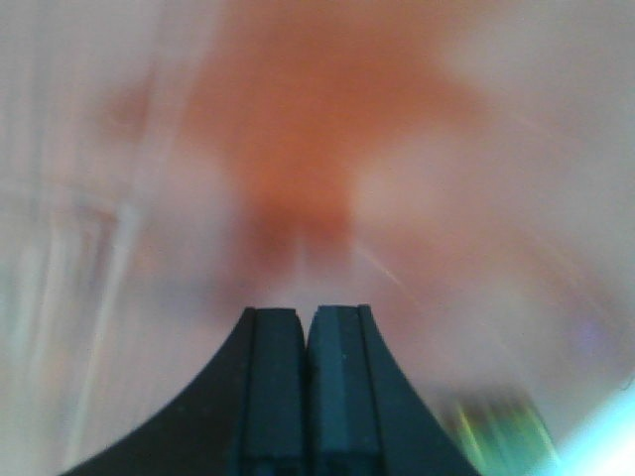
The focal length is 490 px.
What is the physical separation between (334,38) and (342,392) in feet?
0.250

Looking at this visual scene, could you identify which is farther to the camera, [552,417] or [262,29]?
[552,417]

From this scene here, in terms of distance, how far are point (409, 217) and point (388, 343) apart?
5.6 cm

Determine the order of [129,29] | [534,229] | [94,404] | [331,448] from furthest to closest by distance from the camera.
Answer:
[94,404]
[534,229]
[129,29]
[331,448]

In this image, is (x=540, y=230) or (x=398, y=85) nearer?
(x=398, y=85)

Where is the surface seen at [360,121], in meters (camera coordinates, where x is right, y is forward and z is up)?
(0.013, 0.124, 0.024)

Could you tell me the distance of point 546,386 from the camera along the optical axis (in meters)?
0.192

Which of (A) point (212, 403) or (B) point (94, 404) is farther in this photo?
(B) point (94, 404)

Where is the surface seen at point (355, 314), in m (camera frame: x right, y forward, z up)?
(0.010, 0.099, -0.020)

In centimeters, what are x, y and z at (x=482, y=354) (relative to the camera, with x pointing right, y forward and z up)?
(6.5, 18.2, -5.1)

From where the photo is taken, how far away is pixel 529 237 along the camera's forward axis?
5.92 inches

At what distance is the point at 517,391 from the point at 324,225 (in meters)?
0.112

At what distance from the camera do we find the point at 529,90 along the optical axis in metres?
0.122

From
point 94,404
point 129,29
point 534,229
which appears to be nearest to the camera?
point 129,29

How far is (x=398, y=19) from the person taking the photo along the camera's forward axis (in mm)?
110

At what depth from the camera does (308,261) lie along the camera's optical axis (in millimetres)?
152

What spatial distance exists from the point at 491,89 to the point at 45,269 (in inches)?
5.19

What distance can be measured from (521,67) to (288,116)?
5.7 cm

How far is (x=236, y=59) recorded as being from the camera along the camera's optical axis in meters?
0.115

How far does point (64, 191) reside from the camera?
0.132 m

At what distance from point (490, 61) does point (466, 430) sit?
0.144 metres

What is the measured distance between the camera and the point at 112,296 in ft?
0.501

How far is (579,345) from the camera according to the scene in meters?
0.183
